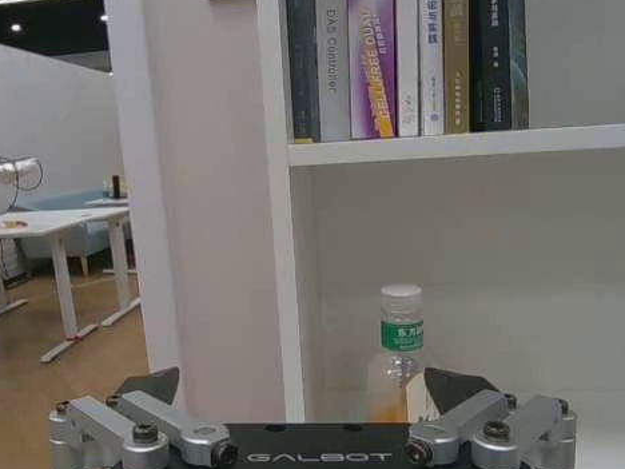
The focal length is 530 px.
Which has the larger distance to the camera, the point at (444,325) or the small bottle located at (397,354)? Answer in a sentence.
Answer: Comparing how far the point at (444,325) and the small bottle located at (397,354) are from the camera, the farther is the point at (444,325).
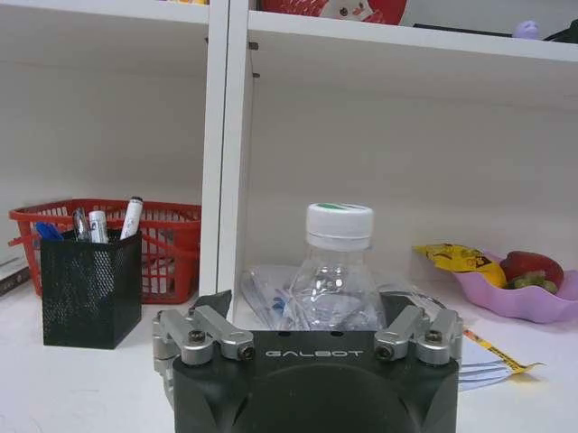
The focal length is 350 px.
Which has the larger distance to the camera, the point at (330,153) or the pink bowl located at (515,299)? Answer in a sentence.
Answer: Comparing how far the point at (330,153) and the pink bowl located at (515,299) are from the camera, the farther is the point at (330,153).
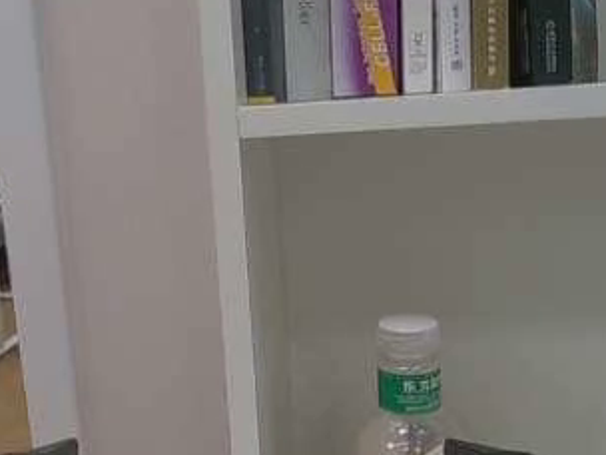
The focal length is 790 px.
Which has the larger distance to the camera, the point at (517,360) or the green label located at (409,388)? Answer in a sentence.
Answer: Comparing how far the point at (517,360) and the green label located at (409,388) are from the camera, the farther is the point at (517,360).
